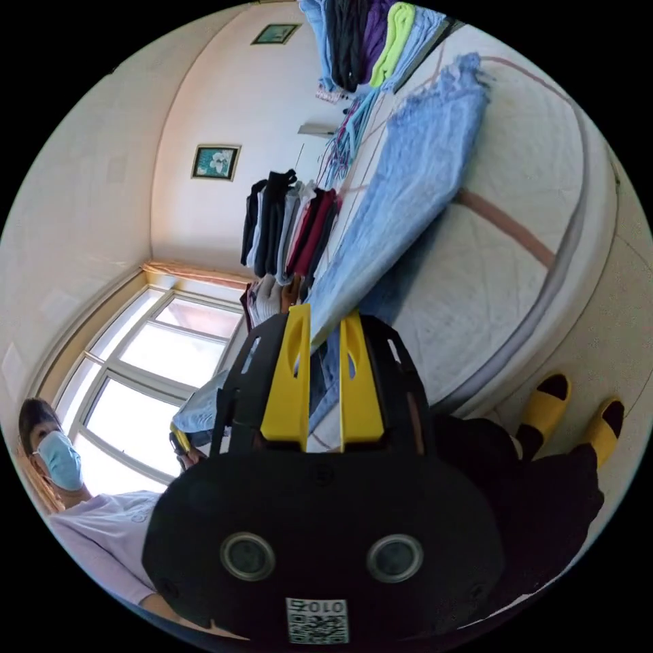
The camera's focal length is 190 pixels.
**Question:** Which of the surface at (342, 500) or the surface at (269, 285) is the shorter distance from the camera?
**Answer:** surface at (342, 500)

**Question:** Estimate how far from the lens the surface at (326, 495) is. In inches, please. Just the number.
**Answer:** 1.6

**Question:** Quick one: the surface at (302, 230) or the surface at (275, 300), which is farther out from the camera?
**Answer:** surface at (275, 300)

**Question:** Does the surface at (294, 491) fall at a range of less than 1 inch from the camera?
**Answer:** no

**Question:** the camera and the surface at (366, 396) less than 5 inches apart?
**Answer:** yes

